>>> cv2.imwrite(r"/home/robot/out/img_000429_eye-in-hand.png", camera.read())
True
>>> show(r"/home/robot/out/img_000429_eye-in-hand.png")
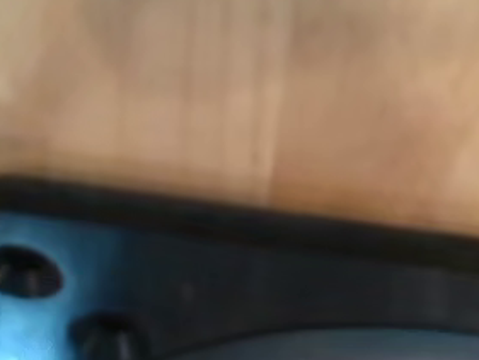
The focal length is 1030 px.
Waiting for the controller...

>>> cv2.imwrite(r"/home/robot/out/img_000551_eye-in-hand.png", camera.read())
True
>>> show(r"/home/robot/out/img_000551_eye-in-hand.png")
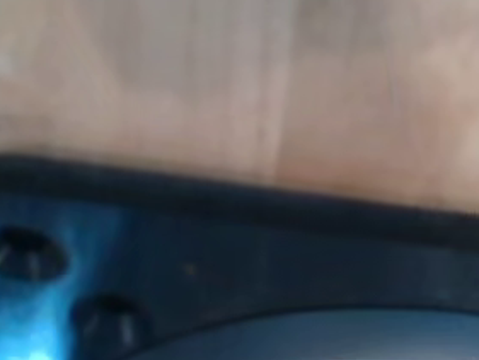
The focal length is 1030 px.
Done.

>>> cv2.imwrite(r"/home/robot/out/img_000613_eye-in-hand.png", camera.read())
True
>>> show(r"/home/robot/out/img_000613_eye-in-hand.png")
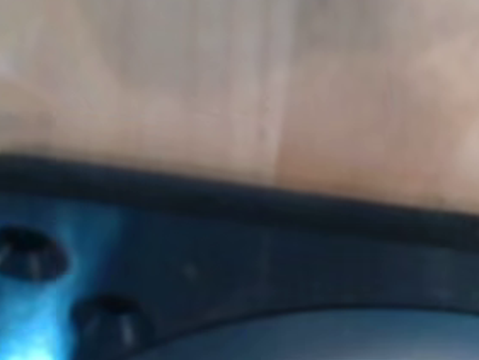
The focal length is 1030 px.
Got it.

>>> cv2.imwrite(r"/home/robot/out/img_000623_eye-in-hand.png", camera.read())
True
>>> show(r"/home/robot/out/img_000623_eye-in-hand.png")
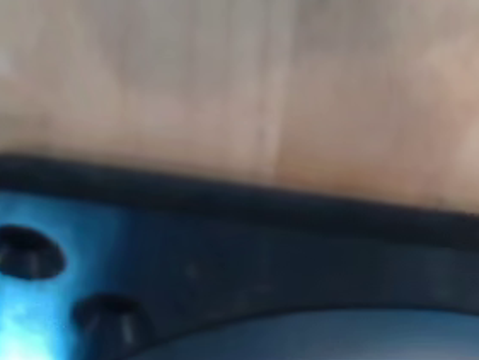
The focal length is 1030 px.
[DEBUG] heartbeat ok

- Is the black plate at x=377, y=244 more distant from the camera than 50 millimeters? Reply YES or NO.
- YES
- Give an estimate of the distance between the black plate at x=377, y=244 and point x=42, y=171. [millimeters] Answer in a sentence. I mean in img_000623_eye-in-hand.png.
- That's roughly 44 millimeters.
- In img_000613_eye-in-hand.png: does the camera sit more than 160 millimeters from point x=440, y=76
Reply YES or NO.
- NO
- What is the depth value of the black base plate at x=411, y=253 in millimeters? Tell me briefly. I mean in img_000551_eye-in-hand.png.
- 132 millimeters from the camera.
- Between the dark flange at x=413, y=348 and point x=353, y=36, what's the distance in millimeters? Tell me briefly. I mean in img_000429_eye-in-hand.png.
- Close to 43 millimeters.
